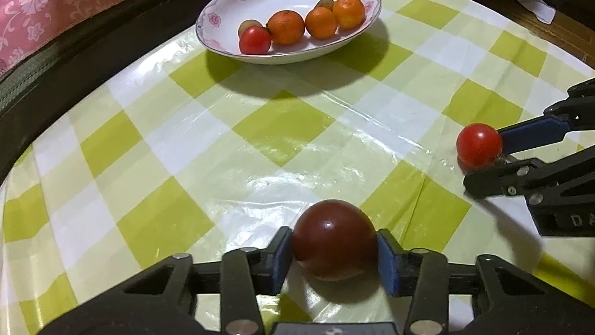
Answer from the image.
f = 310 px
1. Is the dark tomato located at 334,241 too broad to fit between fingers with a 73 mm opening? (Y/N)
N
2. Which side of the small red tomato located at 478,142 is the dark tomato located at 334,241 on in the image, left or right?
left
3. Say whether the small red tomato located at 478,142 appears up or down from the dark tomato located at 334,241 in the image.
up
